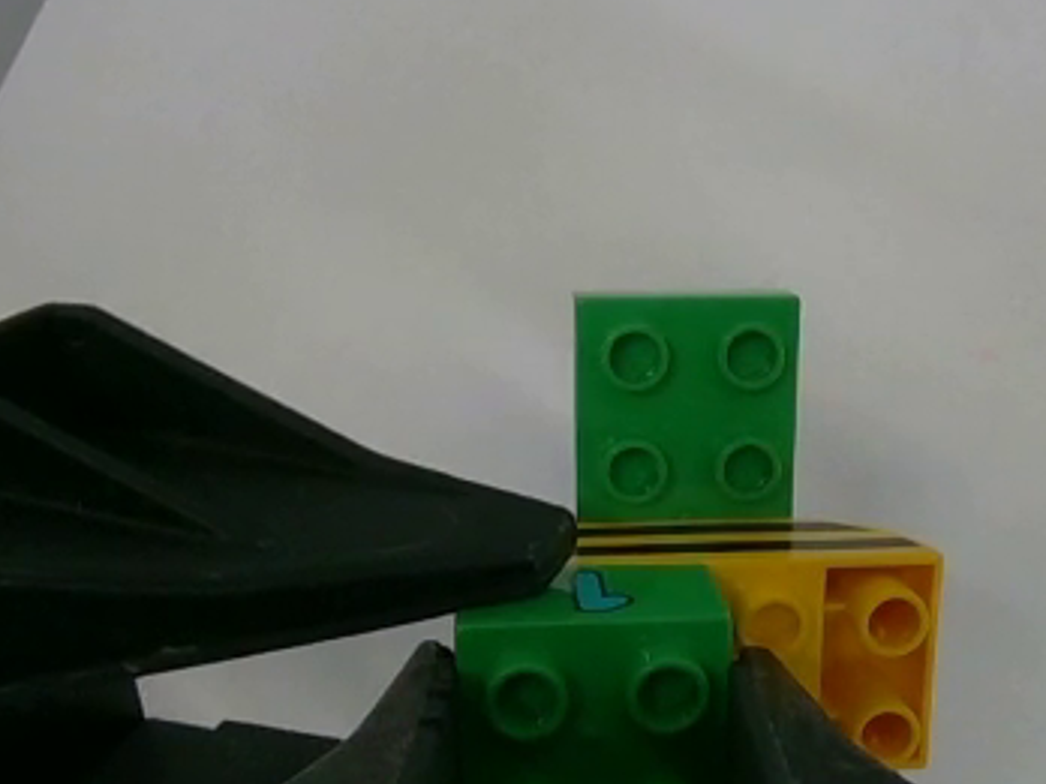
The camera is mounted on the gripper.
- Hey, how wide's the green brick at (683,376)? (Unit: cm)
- 3.0 cm
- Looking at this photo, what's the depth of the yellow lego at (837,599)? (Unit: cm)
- 15.5 cm
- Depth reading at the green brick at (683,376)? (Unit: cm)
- 16.4 cm
